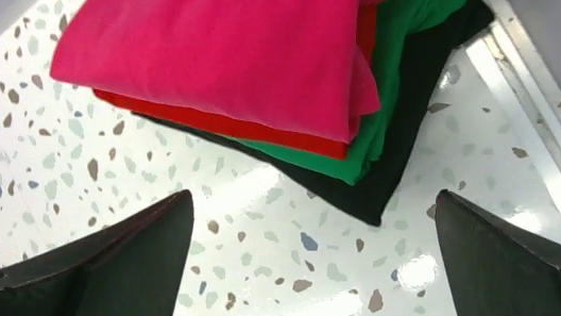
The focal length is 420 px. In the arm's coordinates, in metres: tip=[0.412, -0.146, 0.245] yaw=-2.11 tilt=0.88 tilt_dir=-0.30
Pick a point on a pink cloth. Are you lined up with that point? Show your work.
Pink cloth: pixel (221, 12)
Where the gripper would land if it went straight down: (378, 169)
Error right in the picture ≈ -0.071 m
Error up in the picture ≈ 0.091 m
Picture right, in the arm's axes = (cos(yaw), sin(yaw)) = (cos(-2.11), sin(-2.11)) = (-0.513, -0.858)
Picture up, in the arm's axes = (-sin(yaw), cos(yaw)) = (0.858, -0.513)
Move = error right * picture right + error up * picture up = -0.071 * (-0.513, -0.858) + 0.091 * (0.858, -0.513) = (0.115, 0.014) m
Goal = tip + move = (0.412, -0.146) + (0.115, 0.014) = (0.527, -0.132) m
Length of the move = sqrt(0.115^2 + 0.014^2) = 0.116 m
Lined up (within 0.02 m)? 0.116 >= 0.02, so no
